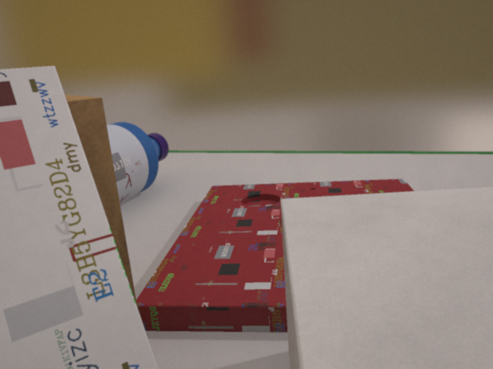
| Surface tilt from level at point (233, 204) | 0° |
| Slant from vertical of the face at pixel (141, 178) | 20° |
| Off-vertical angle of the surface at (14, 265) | 33° |
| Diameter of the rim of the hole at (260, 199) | 0.03 m |
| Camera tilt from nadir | 74° |
